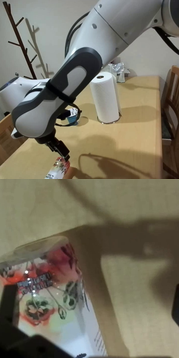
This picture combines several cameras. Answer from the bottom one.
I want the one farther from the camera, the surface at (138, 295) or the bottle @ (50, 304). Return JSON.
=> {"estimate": "surface at (138, 295)"}
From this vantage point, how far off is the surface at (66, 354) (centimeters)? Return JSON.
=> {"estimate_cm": 9.1}
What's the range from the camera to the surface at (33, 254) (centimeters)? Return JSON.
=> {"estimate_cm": 21.8}
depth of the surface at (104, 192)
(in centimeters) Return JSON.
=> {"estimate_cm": 27.5}
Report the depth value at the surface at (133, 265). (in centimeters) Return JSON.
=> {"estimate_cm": 29.5}
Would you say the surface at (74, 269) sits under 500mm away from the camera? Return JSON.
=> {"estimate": true}
